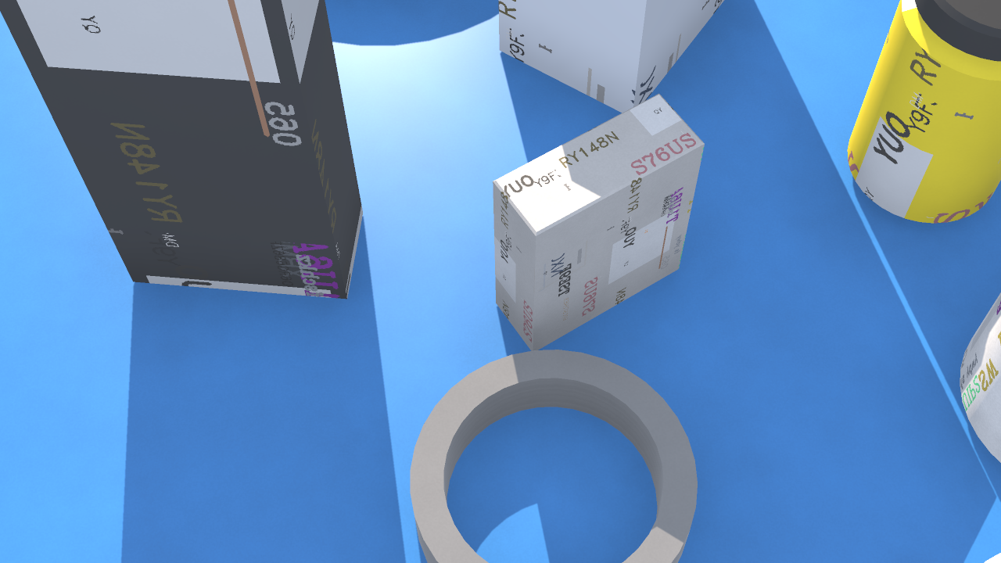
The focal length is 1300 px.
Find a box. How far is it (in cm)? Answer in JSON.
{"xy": [593, 220], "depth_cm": 44.3}
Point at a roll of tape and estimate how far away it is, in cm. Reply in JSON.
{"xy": [563, 389], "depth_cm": 47.4}
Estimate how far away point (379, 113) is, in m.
0.560
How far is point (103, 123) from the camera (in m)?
0.427
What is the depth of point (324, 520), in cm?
46.6
